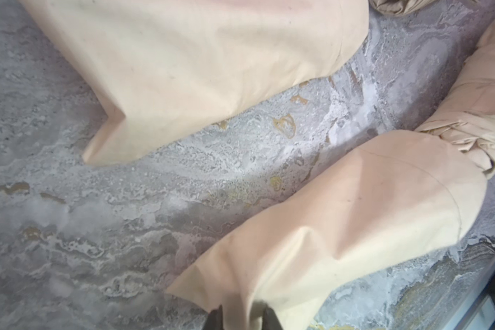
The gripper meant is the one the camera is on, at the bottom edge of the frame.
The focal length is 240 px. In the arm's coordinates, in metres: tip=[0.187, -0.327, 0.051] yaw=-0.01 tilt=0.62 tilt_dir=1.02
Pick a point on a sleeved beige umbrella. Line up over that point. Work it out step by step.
Sleeved beige umbrella: at (392, 205)
Where the gripper would land: (242, 319)
Error right in the picture ≈ 0.072 m
Error up in the picture ≈ 0.042 m
Picture right, in the arm's axes = (cos(yaw), sin(yaw)) = (cos(-0.01), sin(-0.01)) = (1.000, -0.010)
Picture up, in the arm's axes = (-sin(yaw), cos(yaw)) = (0.010, 1.000)
Move = error right × picture right + error up × picture up = 0.072 × (1.000, -0.010) + 0.042 × (0.010, 1.000) = (0.072, 0.041) m
New position = tip + move = (0.187, -0.327) + (0.072, 0.041) = (0.259, -0.286) m
Distance to move = √(0.072² + 0.041²) = 0.083 m
Lined up before the move (within 0.02 m)? 0.083 ≥ 0.02, so no
